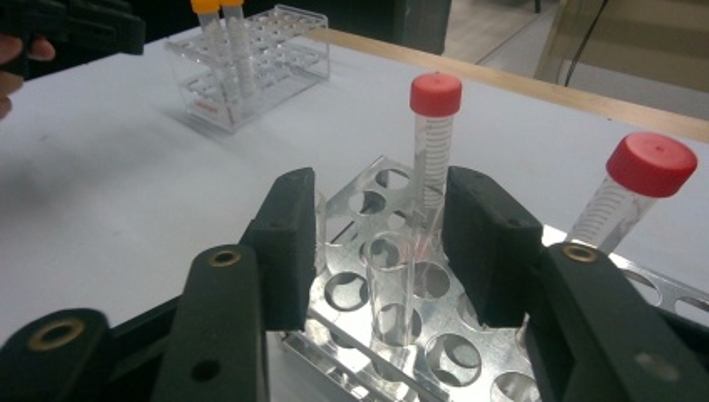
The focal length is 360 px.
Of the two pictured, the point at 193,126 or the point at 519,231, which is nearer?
the point at 519,231

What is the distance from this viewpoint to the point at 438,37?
1999mm

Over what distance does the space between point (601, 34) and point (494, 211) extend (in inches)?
61.29

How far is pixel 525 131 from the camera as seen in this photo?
1.207 ft

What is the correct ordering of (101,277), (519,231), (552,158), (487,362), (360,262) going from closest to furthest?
1. (519,231)
2. (487,362)
3. (360,262)
4. (101,277)
5. (552,158)

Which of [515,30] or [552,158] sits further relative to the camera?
[515,30]

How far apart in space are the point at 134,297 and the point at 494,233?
0.758 feet

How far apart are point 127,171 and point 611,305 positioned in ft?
1.180

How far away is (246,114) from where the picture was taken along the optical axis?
1.225 feet

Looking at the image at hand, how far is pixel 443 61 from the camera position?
21.42 inches

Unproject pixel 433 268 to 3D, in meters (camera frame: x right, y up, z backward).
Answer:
(0.034, -0.029, -0.154)

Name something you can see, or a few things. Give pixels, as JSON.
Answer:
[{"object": "uncapped clear tube", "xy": [393, 293]}]

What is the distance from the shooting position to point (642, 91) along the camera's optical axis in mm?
1881

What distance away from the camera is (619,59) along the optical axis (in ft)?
4.152

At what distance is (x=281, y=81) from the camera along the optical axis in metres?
0.412

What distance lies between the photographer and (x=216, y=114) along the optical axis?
36.3 cm

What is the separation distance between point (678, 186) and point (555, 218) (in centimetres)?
17.8

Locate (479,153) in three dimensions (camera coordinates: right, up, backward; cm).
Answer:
(11.7, 4.5, -34.1)
